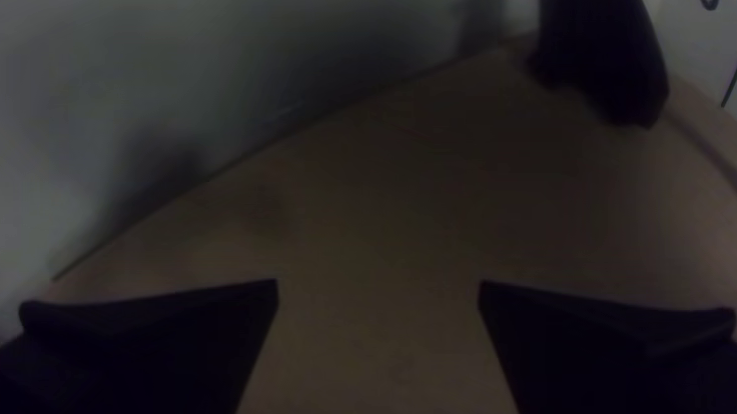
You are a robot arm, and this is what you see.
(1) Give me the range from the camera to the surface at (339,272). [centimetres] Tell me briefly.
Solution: From the lens, the surface at (339,272) is about 30.6 cm away.
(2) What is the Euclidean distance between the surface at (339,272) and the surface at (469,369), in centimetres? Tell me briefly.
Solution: The distance from the surface at (339,272) to the surface at (469,369) is 14.0 cm.
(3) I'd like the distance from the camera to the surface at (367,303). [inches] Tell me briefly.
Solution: Along the camera's viewing axis, the surface at (367,303) is 11.2 in out.
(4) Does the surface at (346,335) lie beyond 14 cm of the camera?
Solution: yes
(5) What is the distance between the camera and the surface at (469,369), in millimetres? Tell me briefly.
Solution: From the lens, the surface at (469,369) is about 239 mm away.
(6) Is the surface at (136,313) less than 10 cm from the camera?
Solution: yes
